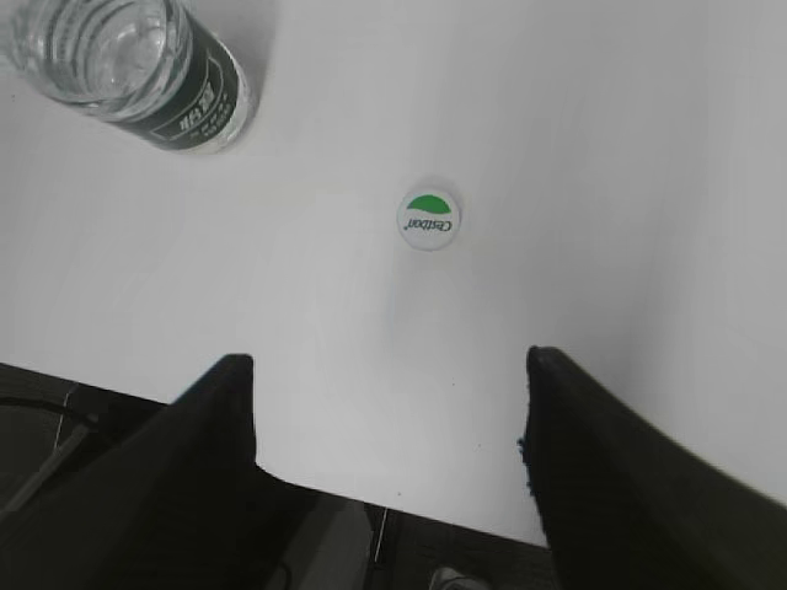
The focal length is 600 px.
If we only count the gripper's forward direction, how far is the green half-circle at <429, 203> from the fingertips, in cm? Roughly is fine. approximately 18 centimeters
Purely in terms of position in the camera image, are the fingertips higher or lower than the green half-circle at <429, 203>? lower
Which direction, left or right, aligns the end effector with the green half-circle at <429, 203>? right
